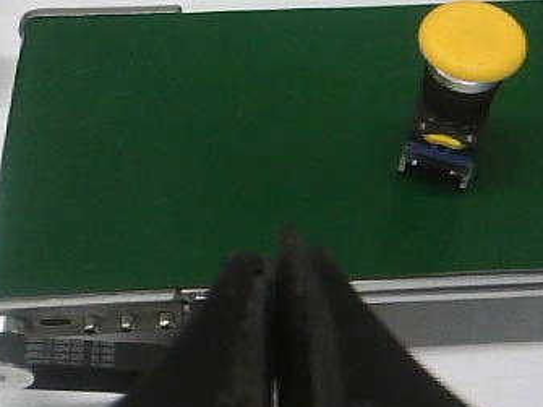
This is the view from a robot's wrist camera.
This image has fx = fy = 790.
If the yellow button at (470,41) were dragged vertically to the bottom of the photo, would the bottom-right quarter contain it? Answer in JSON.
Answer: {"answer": "yes"}
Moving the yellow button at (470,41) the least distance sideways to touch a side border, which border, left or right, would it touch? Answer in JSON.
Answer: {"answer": "right"}
